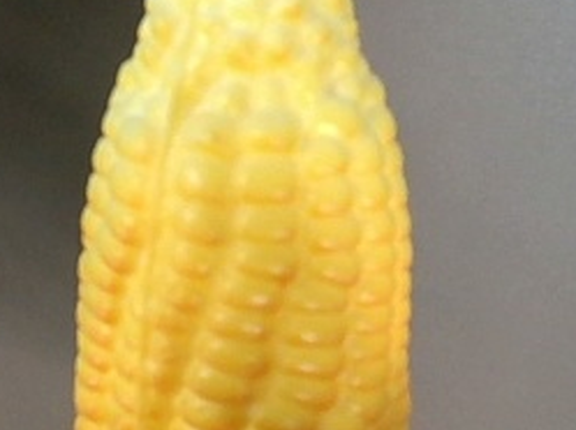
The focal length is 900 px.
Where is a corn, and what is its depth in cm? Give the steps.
Pixel: (241, 373)
Edge pixels: (80, 289), (409, 294)
Span in the image = √((409 - 80)² + (294 - 289)²) = 329 px
True span ≈ 4.0 cm
Distance = focal length × true span / span in the image = 900 × 4.0 / 329 = 10.9 cm
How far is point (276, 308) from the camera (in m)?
0.10
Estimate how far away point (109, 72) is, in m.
0.38
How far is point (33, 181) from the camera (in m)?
0.40
